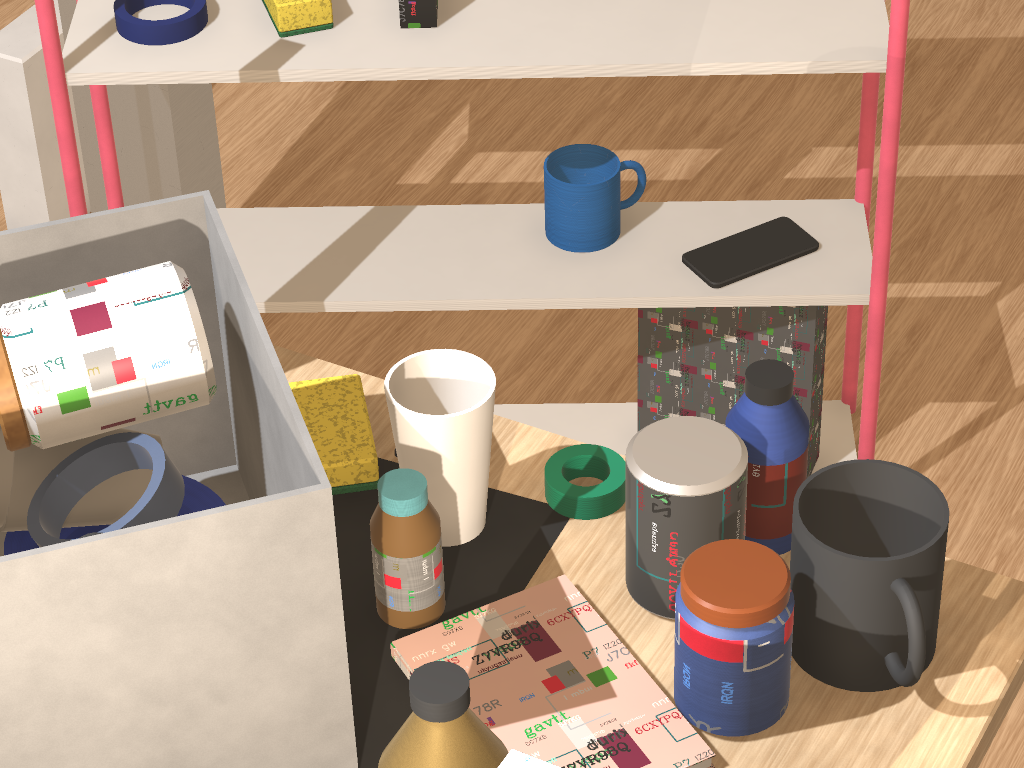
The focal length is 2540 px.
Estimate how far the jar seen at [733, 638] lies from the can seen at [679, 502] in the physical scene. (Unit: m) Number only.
0.10

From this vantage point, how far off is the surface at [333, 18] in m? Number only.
2.74

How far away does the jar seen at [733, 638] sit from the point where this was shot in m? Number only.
1.44

